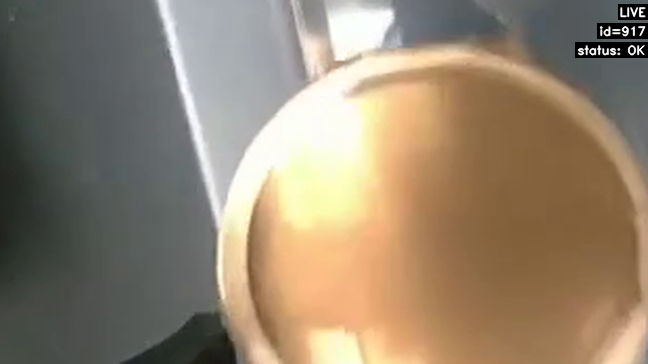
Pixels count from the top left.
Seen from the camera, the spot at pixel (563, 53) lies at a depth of 195 millimeters.
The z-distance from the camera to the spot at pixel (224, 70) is 209 millimeters.
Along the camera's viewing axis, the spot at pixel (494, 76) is 89 millimeters out.
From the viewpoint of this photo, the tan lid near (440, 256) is 91 millimeters away.
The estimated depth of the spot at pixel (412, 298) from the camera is 92 millimeters.
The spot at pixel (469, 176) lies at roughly 90 millimeters from the camera.
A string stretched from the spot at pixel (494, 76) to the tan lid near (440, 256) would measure 25 millimeters.
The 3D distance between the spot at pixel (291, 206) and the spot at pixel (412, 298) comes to 21 millimeters.
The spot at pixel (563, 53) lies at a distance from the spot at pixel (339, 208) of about 130 millimeters.
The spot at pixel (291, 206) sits 94 millimeters from the camera.
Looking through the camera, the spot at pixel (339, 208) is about 93 millimeters away.
